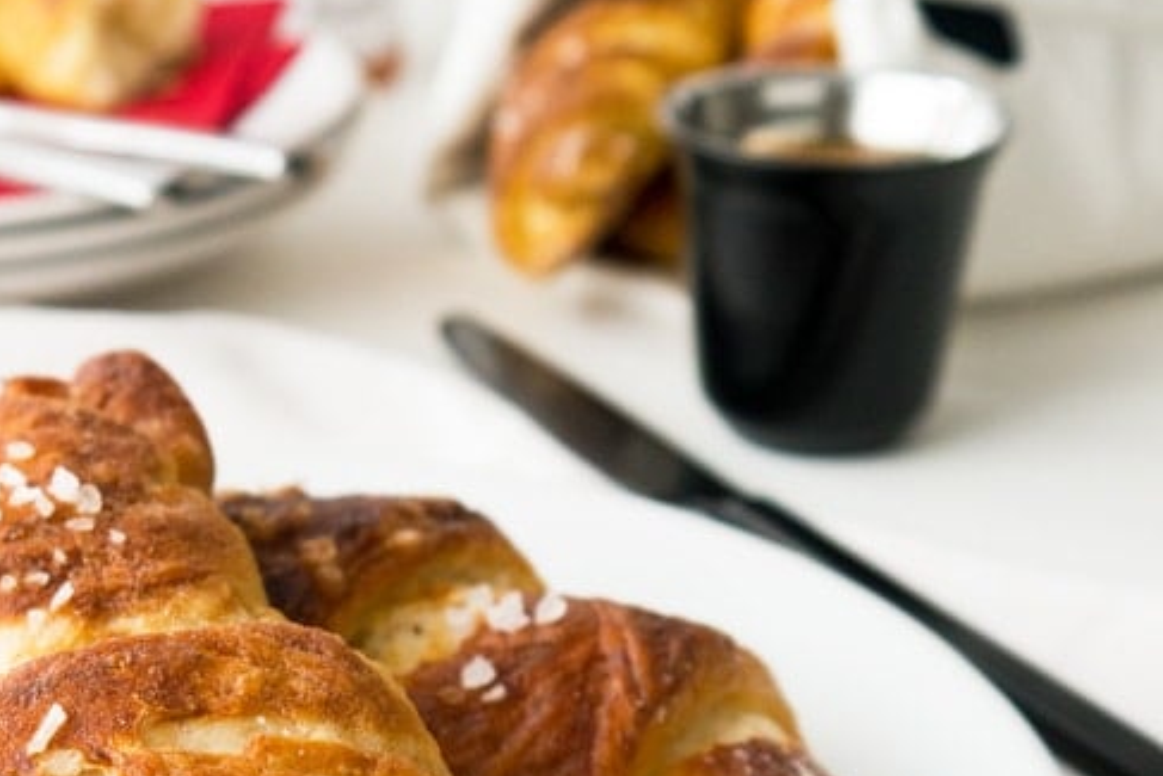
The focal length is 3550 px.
**I'm wondering whether the small black cup is less wide than 20 centimetres. Yes or no?**
Yes.

**If I'm looking through this camera, how far away is the small black cup, in cm? No need to be exact. Reply in plain English.**
The distance between the lens and the small black cup is 64 centimetres.

